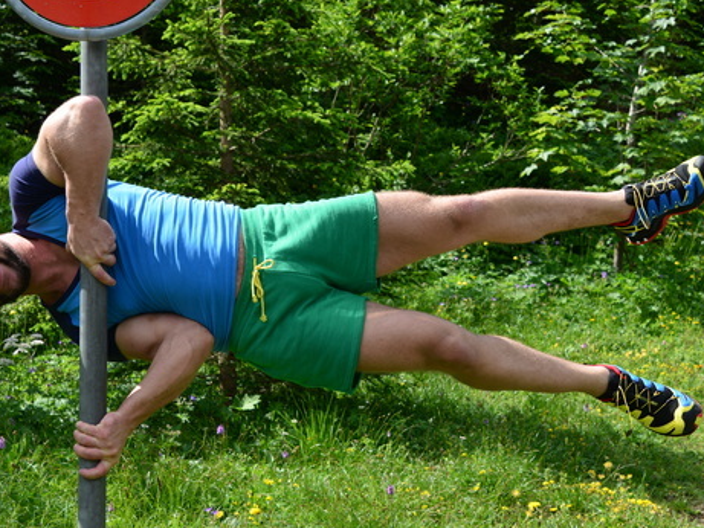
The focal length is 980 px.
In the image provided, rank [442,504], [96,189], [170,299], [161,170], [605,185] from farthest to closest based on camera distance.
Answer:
[605,185], [161,170], [442,504], [170,299], [96,189]

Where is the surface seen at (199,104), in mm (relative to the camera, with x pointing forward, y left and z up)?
(6005, 952, 995)

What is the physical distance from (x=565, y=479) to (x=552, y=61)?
33.9 ft

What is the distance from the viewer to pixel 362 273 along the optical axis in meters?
3.57

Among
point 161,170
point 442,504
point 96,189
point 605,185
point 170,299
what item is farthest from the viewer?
point 605,185

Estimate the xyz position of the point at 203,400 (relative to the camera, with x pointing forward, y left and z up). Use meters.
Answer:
(5.70, 0.87, -0.80)

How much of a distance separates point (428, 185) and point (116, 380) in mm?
3890

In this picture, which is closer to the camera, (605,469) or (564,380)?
(564,380)

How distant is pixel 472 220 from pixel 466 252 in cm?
596

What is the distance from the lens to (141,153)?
18.4ft

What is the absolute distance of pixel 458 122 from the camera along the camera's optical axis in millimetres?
13794

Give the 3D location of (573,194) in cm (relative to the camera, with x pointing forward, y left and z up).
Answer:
(372, -83, 26)

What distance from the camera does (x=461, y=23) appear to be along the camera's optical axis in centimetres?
870

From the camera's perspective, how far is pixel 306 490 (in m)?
4.48

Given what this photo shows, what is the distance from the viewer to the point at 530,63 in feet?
47.0

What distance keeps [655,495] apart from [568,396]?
1.15m

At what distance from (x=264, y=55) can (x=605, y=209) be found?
8.70ft

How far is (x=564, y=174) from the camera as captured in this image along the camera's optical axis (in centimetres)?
980

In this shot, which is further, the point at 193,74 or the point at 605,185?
the point at 605,185

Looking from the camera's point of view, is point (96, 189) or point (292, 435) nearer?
point (96, 189)

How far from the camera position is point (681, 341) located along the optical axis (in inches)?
292

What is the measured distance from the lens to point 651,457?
5432 mm

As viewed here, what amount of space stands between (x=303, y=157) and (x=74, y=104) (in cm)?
335
